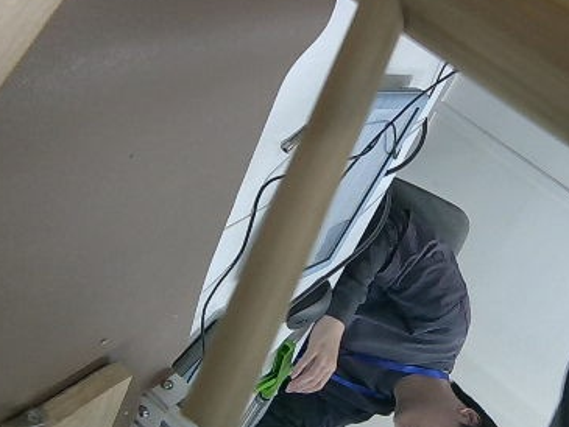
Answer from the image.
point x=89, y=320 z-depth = 42 centimeters
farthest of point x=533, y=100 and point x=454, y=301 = point x=454, y=301
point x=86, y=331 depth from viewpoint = 42 centimeters
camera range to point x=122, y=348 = 48 centimeters
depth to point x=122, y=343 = 48 centimeters
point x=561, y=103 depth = 12 centimeters
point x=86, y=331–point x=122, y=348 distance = 6 centimeters
